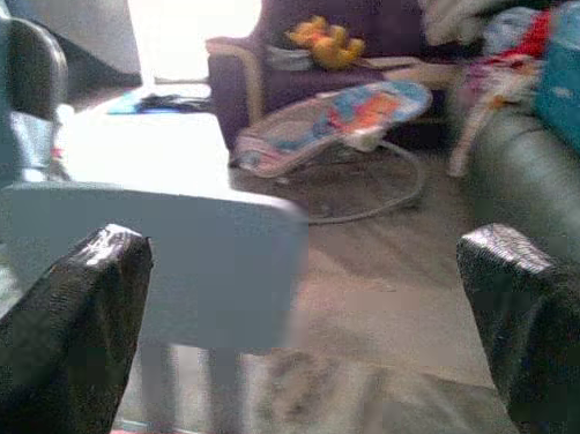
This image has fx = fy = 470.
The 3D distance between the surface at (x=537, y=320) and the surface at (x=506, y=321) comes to 0.010 metres.
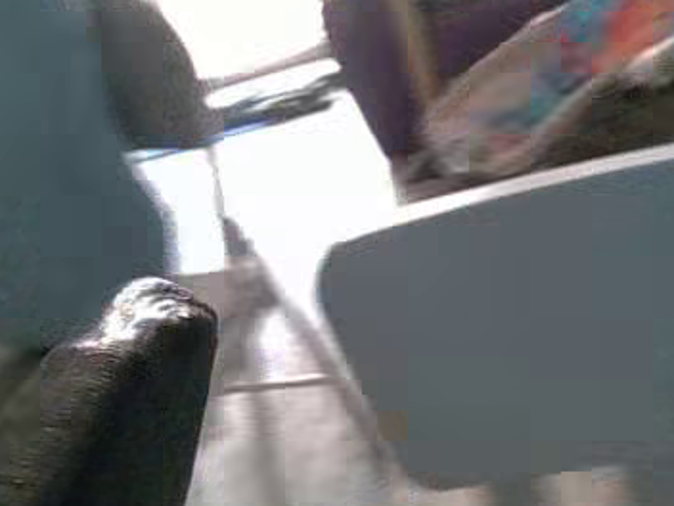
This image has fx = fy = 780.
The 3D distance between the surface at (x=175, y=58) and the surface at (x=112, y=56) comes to 0.076 metres.
